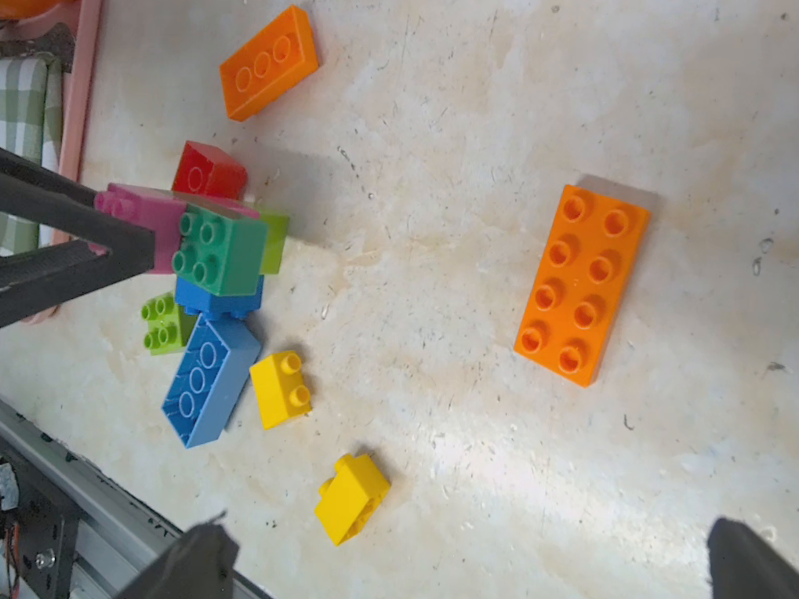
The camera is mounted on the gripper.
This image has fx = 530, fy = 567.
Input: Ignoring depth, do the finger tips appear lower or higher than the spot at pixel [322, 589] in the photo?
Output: The finger tips are higher in the photo.
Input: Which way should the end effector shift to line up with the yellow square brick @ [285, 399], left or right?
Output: I'd say left.
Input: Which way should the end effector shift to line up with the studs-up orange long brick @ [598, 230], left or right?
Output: I'd say right.
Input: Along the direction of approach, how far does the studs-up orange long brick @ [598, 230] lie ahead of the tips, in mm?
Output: The studs-up orange long brick @ [598, 230] is 106 millimeters ahead.
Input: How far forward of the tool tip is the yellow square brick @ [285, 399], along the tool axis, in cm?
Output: I'd say 13.5 centimeters.
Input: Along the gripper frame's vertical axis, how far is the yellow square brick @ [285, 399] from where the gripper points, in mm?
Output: The gripper's vertical error to the yellow square brick @ [285, 399], expressed in its own frame, is 96 millimeters down.
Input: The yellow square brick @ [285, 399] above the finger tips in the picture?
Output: Yes.
